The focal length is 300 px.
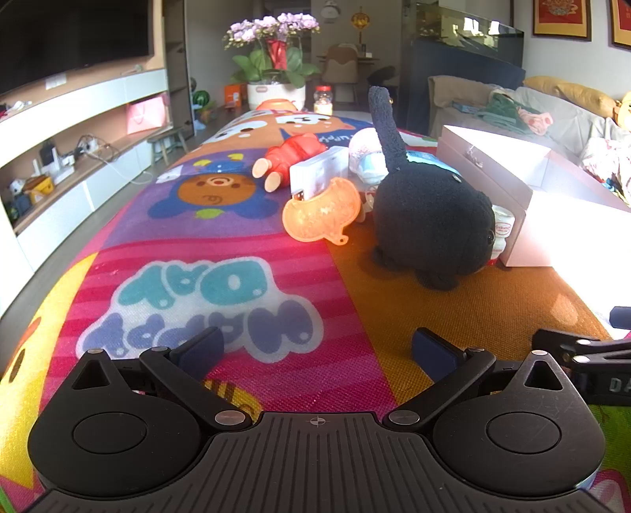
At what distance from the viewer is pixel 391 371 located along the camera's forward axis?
138 millimetres

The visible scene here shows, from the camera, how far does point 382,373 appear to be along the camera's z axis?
0.450ft

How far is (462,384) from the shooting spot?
7.1 cm

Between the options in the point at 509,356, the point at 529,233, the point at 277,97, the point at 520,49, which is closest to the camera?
the point at 509,356

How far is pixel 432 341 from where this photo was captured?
0.117 metres

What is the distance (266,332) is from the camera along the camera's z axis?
0.520 ft

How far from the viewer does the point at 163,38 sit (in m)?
1.649

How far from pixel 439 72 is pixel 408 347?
2211 mm

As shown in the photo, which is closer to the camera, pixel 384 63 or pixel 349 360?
pixel 349 360

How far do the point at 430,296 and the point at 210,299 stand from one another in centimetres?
14.1

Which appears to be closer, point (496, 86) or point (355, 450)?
point (355, 450)

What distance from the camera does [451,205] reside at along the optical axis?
0.516 ft

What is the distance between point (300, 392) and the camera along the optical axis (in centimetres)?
13.0

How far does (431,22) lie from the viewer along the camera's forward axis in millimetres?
1681

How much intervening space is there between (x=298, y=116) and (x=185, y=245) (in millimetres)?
399

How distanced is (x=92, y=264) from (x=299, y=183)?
0.608ft

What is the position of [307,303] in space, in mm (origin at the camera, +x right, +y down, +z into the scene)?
(-5, 26, 177)

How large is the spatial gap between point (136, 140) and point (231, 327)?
218.6cm

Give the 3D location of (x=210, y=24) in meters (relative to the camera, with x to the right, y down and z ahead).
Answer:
(-1.246, -2.803, 2.481)

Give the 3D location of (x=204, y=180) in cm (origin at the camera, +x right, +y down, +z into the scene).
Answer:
(-12.5, -8.9, 30.4)

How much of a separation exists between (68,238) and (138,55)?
1.474m

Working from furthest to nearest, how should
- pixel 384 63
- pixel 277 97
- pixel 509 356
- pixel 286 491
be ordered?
pixel 384 63 → pixel 277 97 → pixel 509 356 → pixel 286 491

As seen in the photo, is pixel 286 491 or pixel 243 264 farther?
pixel 243 264
